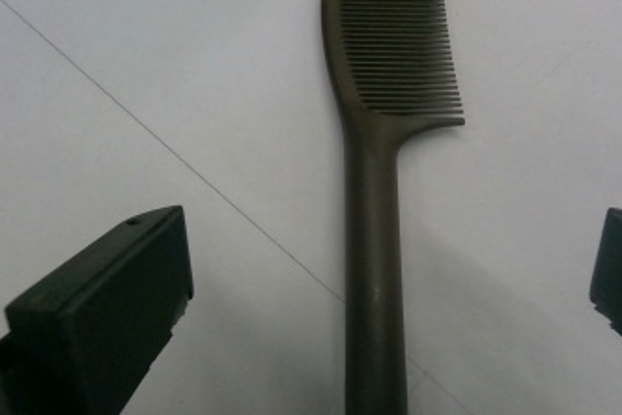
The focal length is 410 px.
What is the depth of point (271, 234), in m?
0.150
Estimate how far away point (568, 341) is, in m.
0.137
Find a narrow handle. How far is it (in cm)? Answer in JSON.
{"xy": [376, 395], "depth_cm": 12.1}
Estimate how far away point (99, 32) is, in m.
0.175
